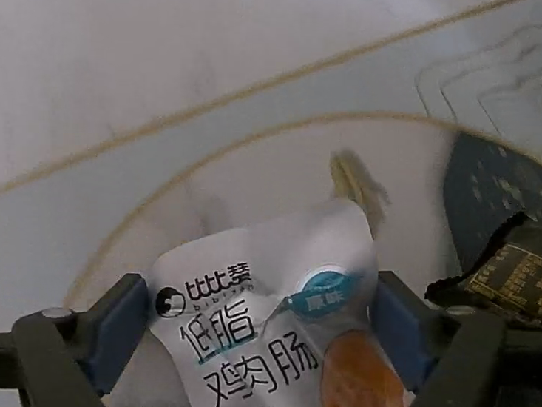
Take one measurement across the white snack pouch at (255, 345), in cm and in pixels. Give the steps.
Real size ≈ 5.0 cm
Endpoints: (174, 362), (368, 322)
Size in pixels = sqrt((368 - 174)^2 + (362 - 322)^2) = 198 px
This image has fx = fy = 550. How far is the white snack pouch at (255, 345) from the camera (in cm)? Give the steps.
Distance = focal length * real size / size in pixels = 550 * 5.0 / 198 = 13.9 cm
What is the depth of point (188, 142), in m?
0.19
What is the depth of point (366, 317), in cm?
13.2
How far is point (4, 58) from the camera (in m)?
0.20
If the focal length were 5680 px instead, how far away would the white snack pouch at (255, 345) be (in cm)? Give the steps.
Distance = focal length * real size / size in pixels = 5680 * 5.0 / 198 = 143.4 cm
